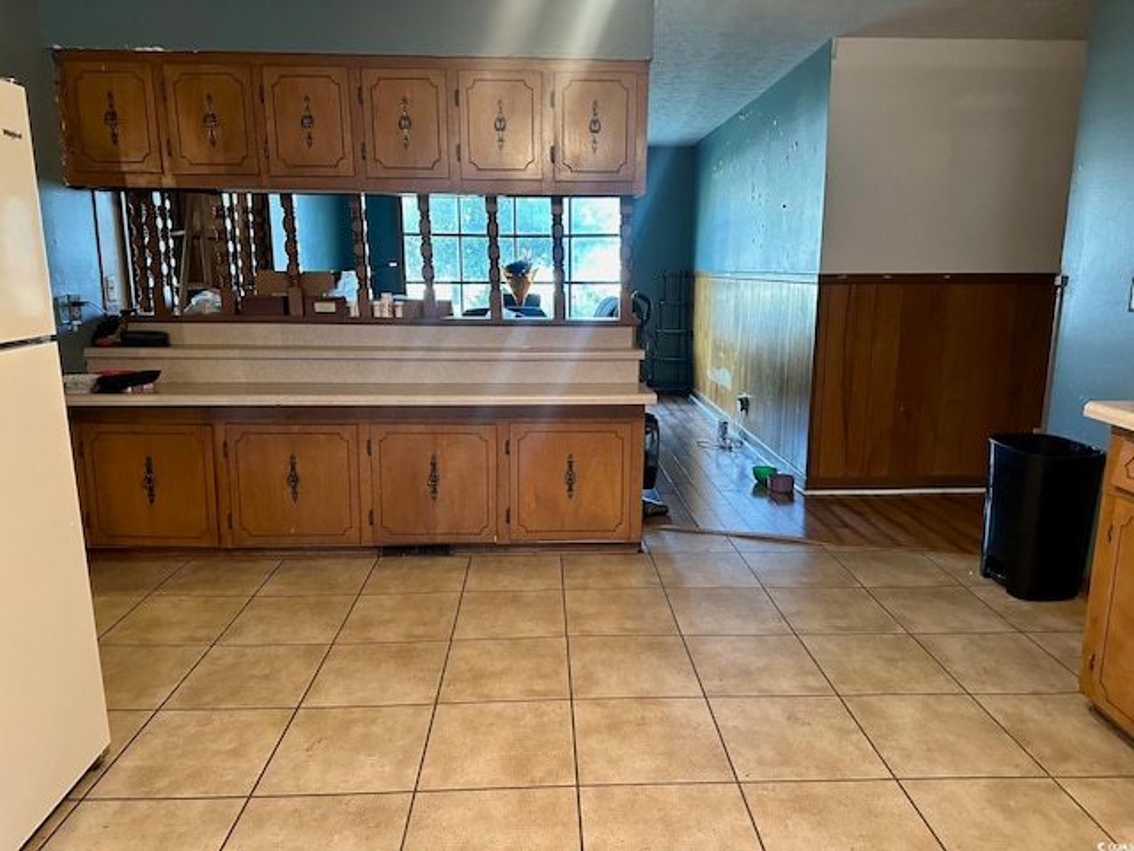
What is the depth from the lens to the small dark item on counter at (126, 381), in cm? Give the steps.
Edge pixels: (93, 383), (158, 380)
Real span across the view ≈ 28.6 cm
Span in pixels = sqrt((158 - 93)^2 + (383 - 380)^2) = 65 px
Focal length ≈ 780 px
Distance = focal length * real span / span in pixels = 780 * 28.6 / 65 = 343.2 cm
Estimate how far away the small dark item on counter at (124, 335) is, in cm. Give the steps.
Edge pixels: (93, 333), (169, 334)
Real span across the view ≈ 37.2 cm
Span in pixels = sqrt((169 - 93)^2 + (334 - 333)^2) = 76 px
Distance = focal length * real span / span in pixels = 780 * 37.2 / 76 = 381.8 cm
